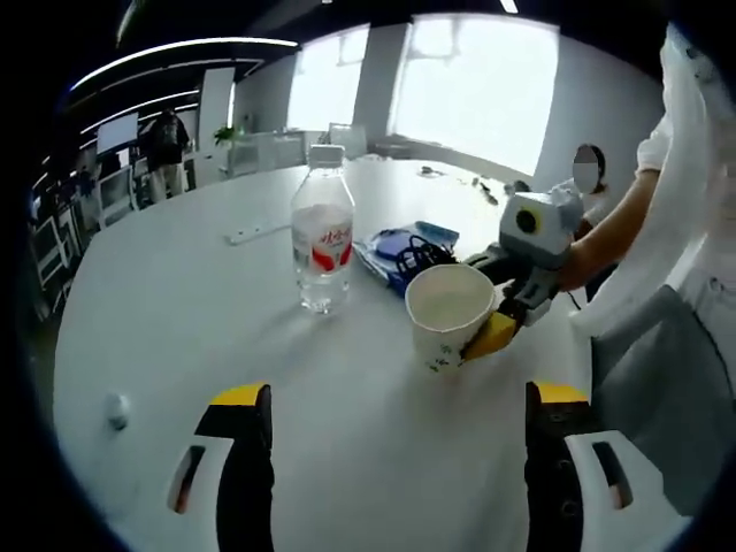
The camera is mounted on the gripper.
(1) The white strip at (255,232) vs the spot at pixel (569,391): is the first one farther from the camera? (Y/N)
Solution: Y
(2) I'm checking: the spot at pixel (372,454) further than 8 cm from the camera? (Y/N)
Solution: Y
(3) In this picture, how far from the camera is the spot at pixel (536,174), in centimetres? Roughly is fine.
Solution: 181 cm
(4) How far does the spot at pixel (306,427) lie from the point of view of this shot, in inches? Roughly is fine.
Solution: 6 in
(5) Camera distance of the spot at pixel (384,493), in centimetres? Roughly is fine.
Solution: 13 cm
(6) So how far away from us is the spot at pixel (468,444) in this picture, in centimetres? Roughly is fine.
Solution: 17 cm
